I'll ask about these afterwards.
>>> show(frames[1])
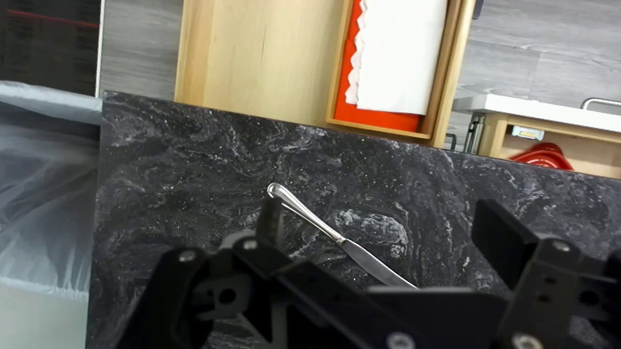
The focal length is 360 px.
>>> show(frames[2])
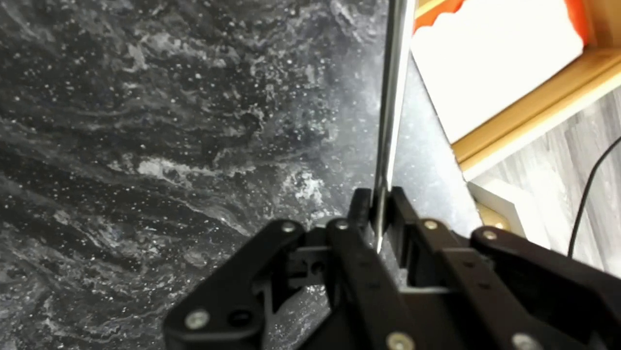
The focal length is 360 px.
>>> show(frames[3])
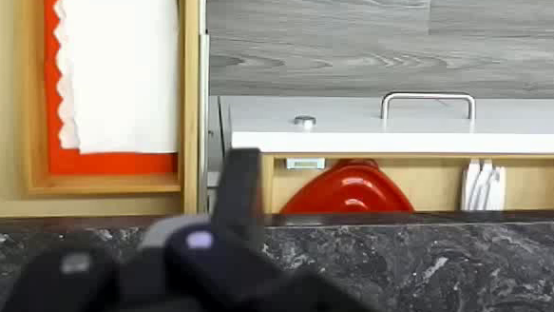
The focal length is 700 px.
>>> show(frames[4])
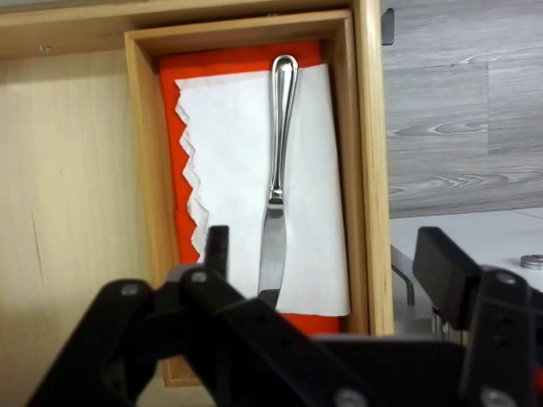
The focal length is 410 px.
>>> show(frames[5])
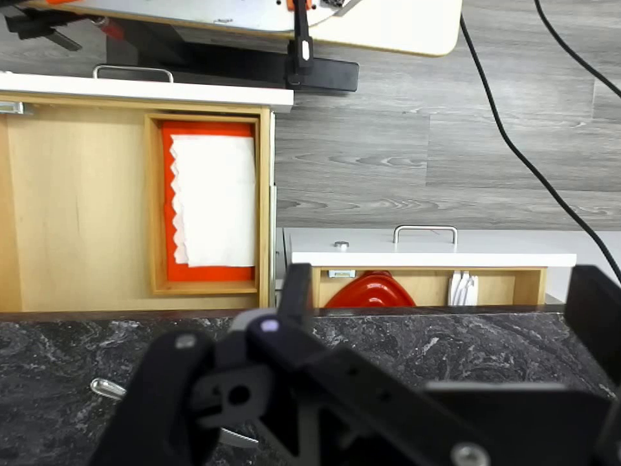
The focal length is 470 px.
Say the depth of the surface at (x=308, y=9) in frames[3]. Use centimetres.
147.1 cm
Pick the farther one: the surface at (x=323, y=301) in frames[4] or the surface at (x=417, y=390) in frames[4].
the surface at (x=323, y=301) in frames[4]
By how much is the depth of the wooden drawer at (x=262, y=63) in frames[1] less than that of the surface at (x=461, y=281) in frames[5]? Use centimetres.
21.2 cm
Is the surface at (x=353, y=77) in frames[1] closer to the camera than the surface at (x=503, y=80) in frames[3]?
yes
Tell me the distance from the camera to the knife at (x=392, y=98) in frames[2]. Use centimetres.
13.5 cm
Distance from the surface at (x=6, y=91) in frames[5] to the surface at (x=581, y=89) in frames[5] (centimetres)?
158.7 cm
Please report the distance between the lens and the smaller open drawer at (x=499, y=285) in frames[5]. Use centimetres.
78.6 cm
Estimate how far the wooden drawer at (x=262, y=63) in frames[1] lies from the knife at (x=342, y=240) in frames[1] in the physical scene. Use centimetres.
30.9 cm
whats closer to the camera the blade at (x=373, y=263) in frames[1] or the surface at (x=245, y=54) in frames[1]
the blade at (x=373, y=263) in frames[1]
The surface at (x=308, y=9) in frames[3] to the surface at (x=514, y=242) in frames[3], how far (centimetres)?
90.1 cm
